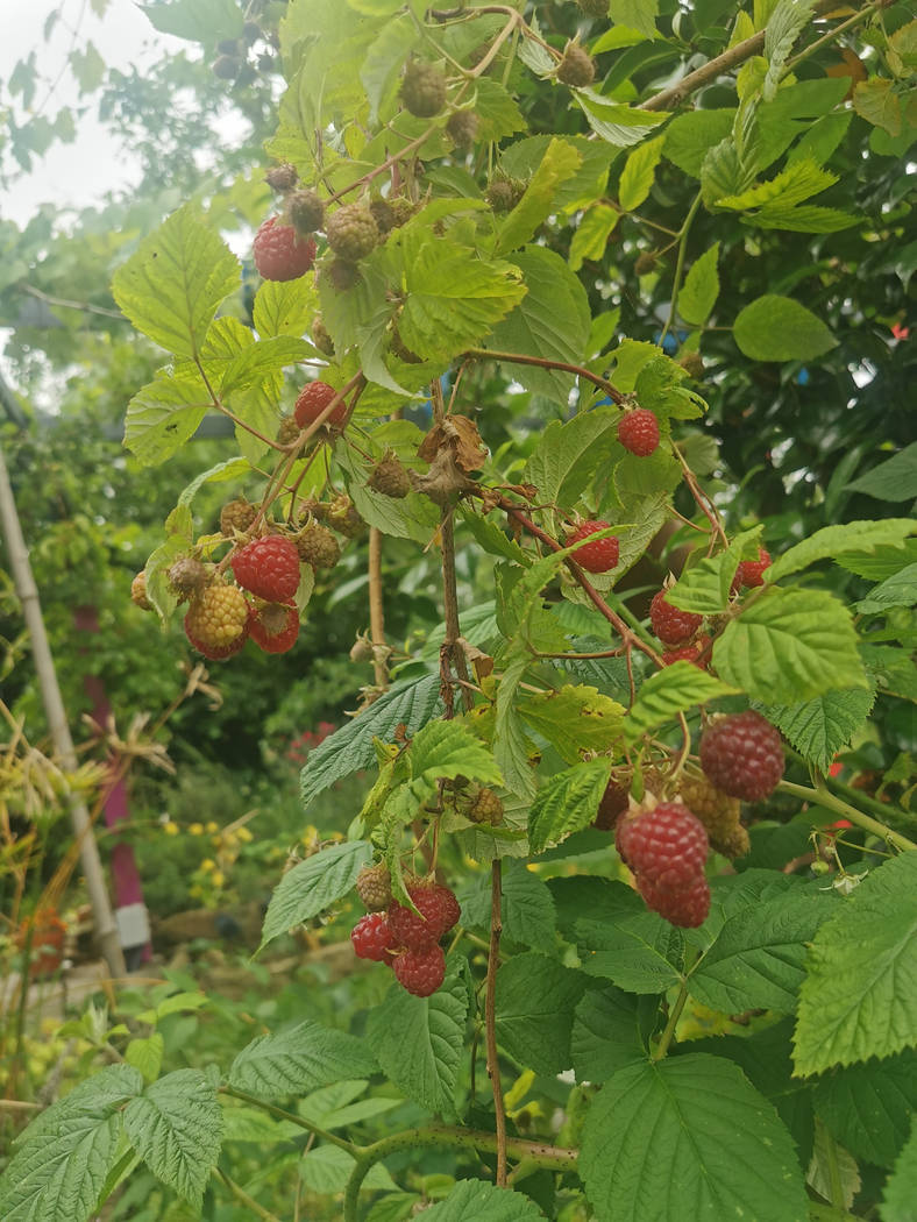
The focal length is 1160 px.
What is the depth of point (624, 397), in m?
0.350
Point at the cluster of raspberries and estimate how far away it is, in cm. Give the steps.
Pixel: (406, 930)
Endpoints: (376, 866), (434, 992)
Size in the image = sqrt((434 - 376)**2 + (992 - 866)**2) = 139 px
Real size ~ 3.8 cm
Depth = focal length * real size / size in the image = 1160 * 3.8 / 139 = 31.7 cm
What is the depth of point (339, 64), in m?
0.329
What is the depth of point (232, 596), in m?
0.314
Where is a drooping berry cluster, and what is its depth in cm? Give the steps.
Pixel: (667, 859)
Endpoints: (645, 803), (694, 926)
Size in the image = sqrt((694 - 645)**2 + (926 - 803)**2) = 132 px
Real size ~ 2.9 cm
Depth = focal length * real size / size in the image = 1160 * 2.9 / 132 = 25.5 cm
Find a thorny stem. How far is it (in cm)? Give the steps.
Pixel: (491, 1020)
Endpoints: (497, 858), (497, 1186)
Size in the image = 1186 - 858 = 328 px
Real size ~ 9.0 cm
Depth = focal length * real size / size in the image = 1160 * 9.0 / 328 = 31.8 cm
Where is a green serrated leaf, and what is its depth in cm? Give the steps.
Pixel: (423, 1042)
Endpoints: (420, 997), (425, 1107)
Size in the image = sqrt((425 - 420)**2 + (1107 - 997)**2) = 110 px
Real size ~ 3.6 cm
Depth = focal length * real size / size in the image = 1160 * 3.6 / 110 = 38.0 cm
